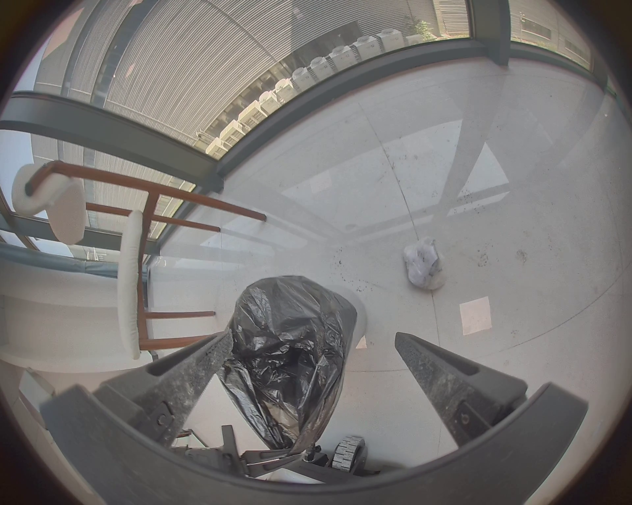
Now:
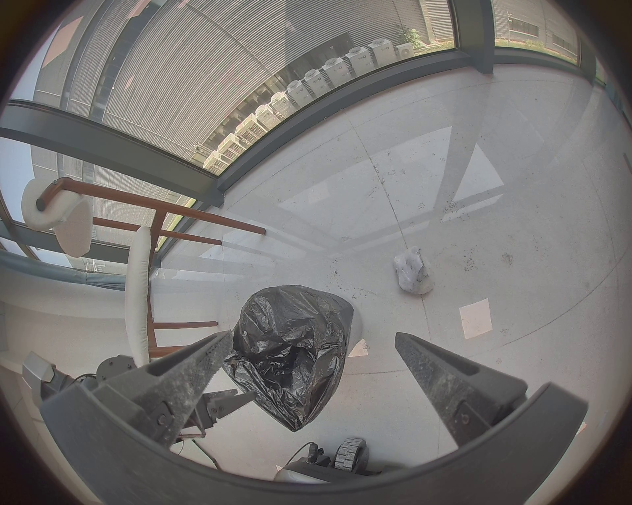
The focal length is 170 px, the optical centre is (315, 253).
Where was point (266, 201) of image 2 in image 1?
[267, 186]
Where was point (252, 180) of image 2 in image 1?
[253, 165]
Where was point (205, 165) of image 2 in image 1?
[207, 152]
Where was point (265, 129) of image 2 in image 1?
[268, 115]
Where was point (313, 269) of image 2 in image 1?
[315, 259]
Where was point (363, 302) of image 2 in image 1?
[368, 295]
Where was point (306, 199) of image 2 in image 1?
[310, 184]
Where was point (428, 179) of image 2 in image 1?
[442, 167]
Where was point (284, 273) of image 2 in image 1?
[284, 262]
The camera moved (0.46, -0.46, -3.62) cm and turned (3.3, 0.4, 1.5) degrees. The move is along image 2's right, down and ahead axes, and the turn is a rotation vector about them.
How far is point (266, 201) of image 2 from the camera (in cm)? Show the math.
Same point in image 1: (267, 186)
Lens distortion: small
Corrected for the turn = (267, 186) rotated by (-3.3, -0.4, -1.5) degrees = (265, 198)
Parallax in y = 198 - 201 = -3 px, too small to triangulate
Estimated depth ~ 70.8 cm
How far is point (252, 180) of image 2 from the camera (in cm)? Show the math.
Same point in image 1: (253, 165)
Lens distortion: too large to triangulate
Estimated depth ~ 78.7 cm
